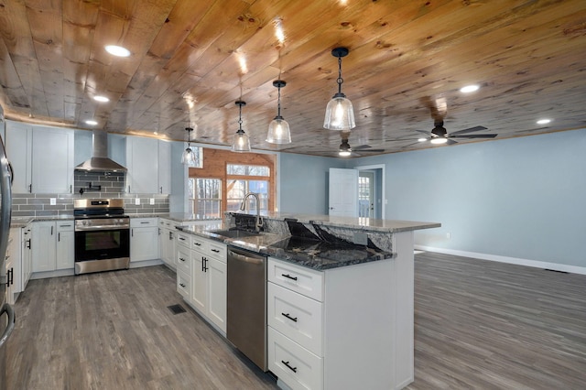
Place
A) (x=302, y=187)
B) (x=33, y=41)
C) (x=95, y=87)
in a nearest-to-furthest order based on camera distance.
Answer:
(x=33, y=41), (x=95, y=87), (x=302, y=187)

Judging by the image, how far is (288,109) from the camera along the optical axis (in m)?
3.84

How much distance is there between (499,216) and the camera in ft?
19.0

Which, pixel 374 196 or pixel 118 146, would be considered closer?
pixel 118 146

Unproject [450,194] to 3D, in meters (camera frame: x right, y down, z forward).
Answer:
(3.36, -0.01, 6.54)

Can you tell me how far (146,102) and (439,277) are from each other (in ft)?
15.4

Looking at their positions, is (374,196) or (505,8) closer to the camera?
(505,8)

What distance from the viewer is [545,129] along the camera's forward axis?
501 centimetres

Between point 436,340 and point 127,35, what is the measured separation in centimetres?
340

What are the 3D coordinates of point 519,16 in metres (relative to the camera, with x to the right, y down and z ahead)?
(1.32, -1.05, 1.79)

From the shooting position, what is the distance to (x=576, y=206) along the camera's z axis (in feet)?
16.4

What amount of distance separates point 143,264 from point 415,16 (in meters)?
5.32

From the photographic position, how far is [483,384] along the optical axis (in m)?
2.08

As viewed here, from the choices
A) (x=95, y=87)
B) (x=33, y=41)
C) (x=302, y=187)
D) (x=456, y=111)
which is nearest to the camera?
(x=33, y=41)

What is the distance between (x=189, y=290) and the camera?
11.0 feet

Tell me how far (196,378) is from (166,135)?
4403 mm

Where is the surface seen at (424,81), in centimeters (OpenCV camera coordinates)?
(123, -106, 286)

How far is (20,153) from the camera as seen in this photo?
4.42m

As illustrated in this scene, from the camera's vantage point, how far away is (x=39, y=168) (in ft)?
15.0

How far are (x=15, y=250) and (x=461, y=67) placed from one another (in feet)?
16.2

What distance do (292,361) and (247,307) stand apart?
552mm

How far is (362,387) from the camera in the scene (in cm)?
184

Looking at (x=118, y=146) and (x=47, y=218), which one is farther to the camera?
(x=118, y=146)
